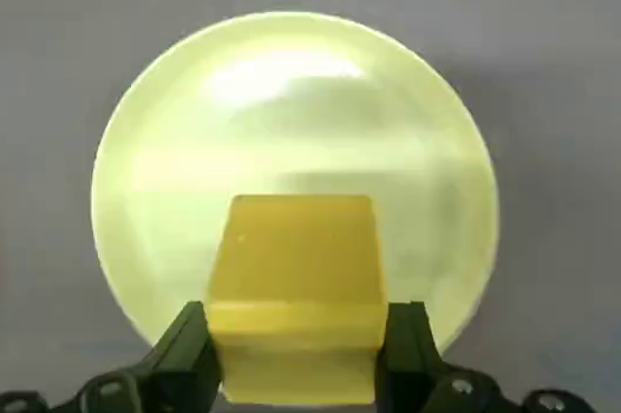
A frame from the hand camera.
Q: Whats the length of the yellow cube located at (295, 267)
Tell me briefly.
A: Around 2.6 in long.
Q: Which one is less deep in the scene, the yellow cube located at (295, 267) or the yellow plate located at (295, 102)? Tell me briefly.
A: The yellow cube is the nearer one.
Q: In the actual world, the yellow cube located at (295, 267) is how far from the yellow plate located at (295, 102)? Tell me briefly.
A: The distance is about 4.1 in.
Q: What's the yellow cube located at (295, 267)'s width? Tell me briefly.
A: 1.8 in, roughly.
